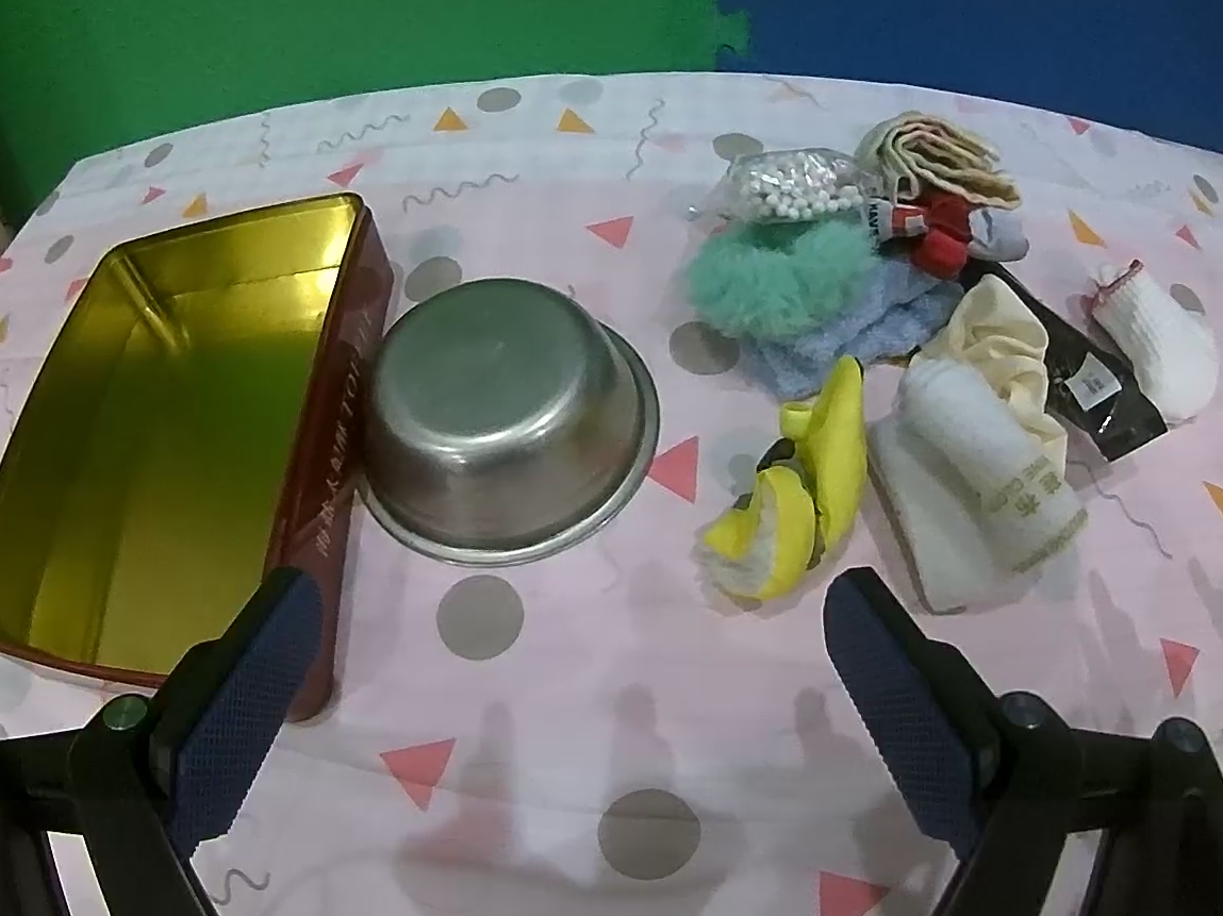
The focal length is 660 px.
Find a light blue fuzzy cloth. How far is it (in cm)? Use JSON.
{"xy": [844, 329], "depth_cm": 24.8}
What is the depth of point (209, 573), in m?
0.238
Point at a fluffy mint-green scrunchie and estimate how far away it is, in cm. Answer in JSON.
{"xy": [780, 281], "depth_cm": 23.5}
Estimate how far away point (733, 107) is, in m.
0.400
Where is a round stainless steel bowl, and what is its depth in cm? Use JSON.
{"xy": [509, 414], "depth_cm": 22.5}
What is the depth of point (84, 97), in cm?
46.2
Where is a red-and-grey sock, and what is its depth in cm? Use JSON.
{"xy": [951, 228], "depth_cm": 22.2}
